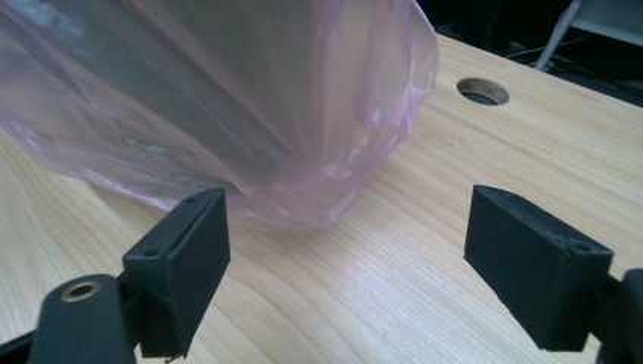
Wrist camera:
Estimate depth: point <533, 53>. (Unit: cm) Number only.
168.4
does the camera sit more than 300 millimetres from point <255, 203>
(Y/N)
N
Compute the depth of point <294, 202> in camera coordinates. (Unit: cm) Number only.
16.6
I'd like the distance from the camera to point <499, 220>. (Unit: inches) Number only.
3.2
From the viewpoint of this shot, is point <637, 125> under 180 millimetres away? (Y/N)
N
